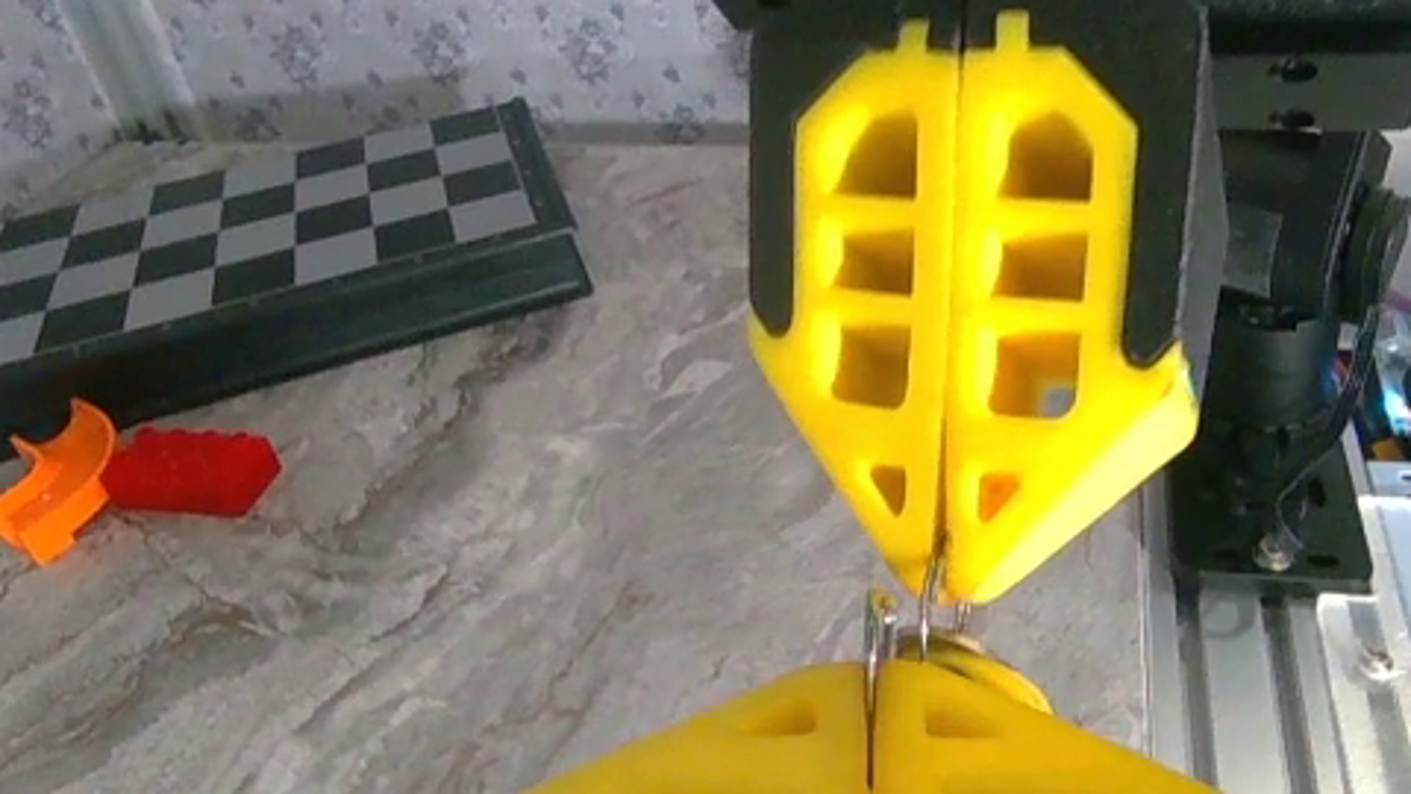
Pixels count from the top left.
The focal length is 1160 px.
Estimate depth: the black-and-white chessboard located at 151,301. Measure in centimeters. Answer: About 56.4 cm
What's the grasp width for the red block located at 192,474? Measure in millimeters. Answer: About 34 mm
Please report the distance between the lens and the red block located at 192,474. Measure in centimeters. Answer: About 49.3 cm
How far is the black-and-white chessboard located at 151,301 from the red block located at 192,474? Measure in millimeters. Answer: About 120 mm
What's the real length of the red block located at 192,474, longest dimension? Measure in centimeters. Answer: About 7.3 cm
